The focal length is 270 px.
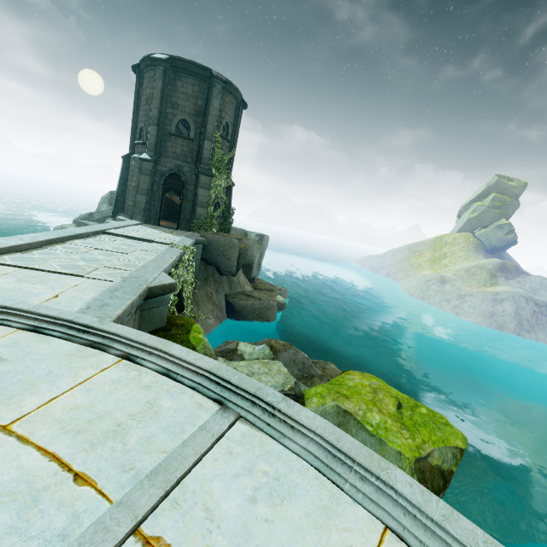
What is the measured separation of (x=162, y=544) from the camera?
1720mm

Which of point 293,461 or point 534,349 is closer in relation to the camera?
point 293,461

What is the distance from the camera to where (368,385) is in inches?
317

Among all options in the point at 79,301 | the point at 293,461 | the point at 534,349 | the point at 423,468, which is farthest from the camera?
the point at 534,349

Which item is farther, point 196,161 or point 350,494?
point 196,161

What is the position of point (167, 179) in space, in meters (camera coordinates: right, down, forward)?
(-6.72, -6.02, 17.42)

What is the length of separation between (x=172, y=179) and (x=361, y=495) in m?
18.6

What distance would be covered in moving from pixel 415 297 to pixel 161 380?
44.1 meters

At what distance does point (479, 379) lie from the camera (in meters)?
27.4

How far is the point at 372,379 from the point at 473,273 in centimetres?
4219

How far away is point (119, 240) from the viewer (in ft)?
35.8

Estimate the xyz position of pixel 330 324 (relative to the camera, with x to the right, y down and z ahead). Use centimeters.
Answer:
(811, 726, 3903)

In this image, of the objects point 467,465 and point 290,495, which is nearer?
point 290,495

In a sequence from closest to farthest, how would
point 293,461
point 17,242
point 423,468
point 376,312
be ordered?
point 293,461, point 423,468, point 17,242, point 376,312

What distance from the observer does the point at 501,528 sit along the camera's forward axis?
13219 millimetres

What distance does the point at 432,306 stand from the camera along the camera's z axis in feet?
124

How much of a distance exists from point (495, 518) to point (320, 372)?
12102mm

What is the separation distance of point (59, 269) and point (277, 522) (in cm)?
673

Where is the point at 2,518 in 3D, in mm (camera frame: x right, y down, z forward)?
(-1662, 1499, 1675)

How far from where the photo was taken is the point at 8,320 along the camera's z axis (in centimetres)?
365

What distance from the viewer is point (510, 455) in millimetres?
21656

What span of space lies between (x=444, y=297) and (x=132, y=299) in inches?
1649

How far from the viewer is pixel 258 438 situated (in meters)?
2.68
